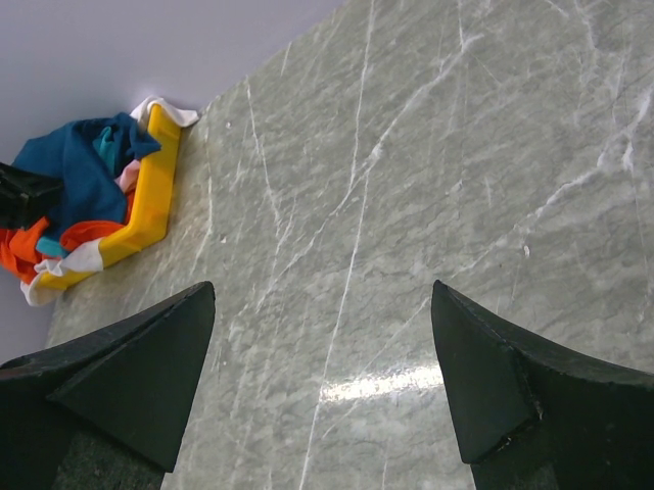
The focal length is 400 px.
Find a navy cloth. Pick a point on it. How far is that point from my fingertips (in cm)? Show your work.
Where the fingertips would meet: at (321, 293), depth ~ 14.9 cm
Navy cloth: at (64, 153), depth ~ 62.5 cm
Ahead = object depth - fingertip depth = 62.5 - 14.9 = 47.6 cm
Right of the fingertips ~ -42.1 cm
Down from the fingertips ~ -16.0 cm
Straight-line distance = sqrt(ahead**2 + right**2 + down**2) = sqrt(47.6**2 + (-42.1)**2 + (-16.0)**2) = 65.5 cm
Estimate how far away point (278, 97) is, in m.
0.561
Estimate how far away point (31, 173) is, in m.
0.628
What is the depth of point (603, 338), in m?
0.251
